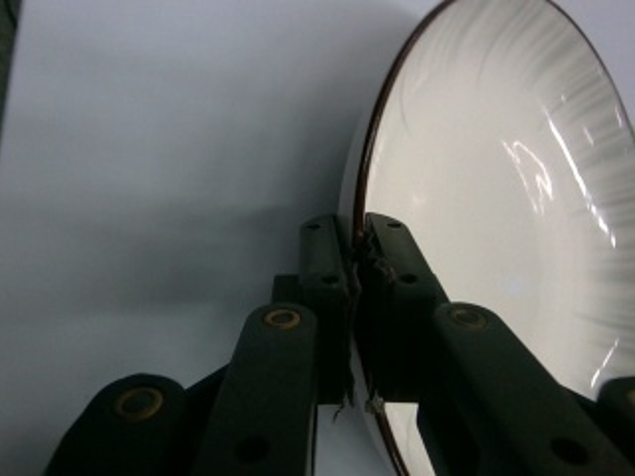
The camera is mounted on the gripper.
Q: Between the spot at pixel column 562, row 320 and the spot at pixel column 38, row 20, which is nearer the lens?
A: the spot at pixel column 38, row 20
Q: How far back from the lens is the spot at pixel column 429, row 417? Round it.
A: 7 cm or so.
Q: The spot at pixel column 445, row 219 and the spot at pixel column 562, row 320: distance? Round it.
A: ~7 cm
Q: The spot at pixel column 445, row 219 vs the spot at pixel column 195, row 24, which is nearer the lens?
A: The nearer one is the spot at pixel column 195, row 24.
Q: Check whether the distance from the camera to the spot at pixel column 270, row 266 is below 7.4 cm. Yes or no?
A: no
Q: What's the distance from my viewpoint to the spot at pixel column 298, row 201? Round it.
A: The spot at pixel column 298, row 201 sits about 13 cm away.
